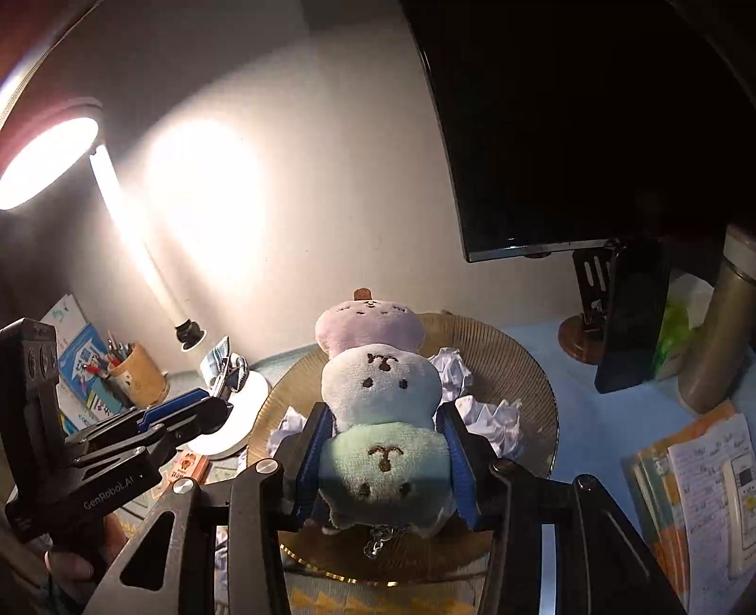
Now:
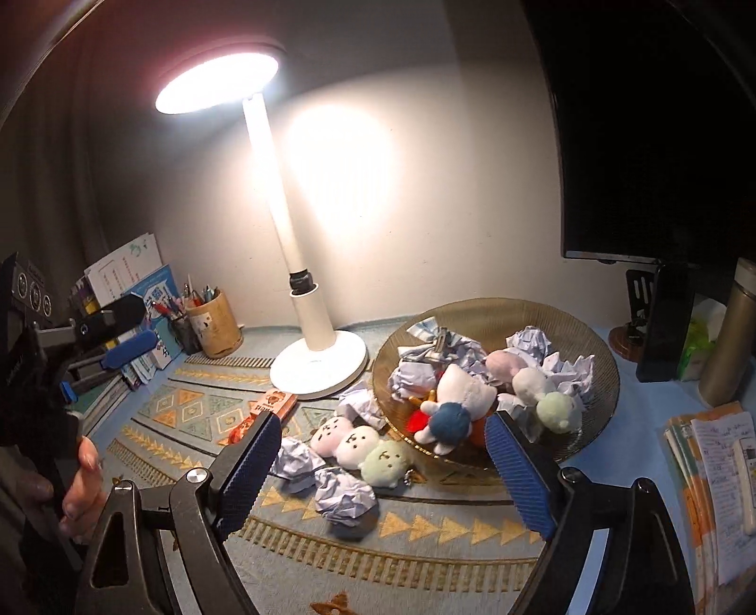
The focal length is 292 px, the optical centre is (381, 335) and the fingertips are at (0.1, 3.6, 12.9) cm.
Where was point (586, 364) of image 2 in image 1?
[512, 413]
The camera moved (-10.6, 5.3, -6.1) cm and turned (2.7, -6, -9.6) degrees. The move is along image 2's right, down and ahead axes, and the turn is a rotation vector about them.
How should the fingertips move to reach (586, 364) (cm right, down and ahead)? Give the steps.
Same point in image 1: (512, 413)
Lens distortion: large, but it has little effect on this depth
Without the rotation = (512, 413) rotated by (-2.7, 6, 9.6) degrees = (536, 457)
Disparity in y = 457 - 364 = 93 px
Pixels from centre = 457 - 335 = 122 px
Depth = (focal length * move down - pixels from centre * move ahead) / disparity = (292 * 5.3 - 122 * (-6.1)) / 93 = (1547.6 - (-744.2)) / 93 = 2291.8 / 93 = 24.6 cm
Right of the camera ≈ 21.2 cm
Down from the camera ≈ 3.1 cm
Offset = (right, down, depth) - fingertips = (21.2, 3.1, 24.6) - (0.1, 3.6, 12.9) = (21.1, -0.5, 11.7) cm
Between the fingers? no
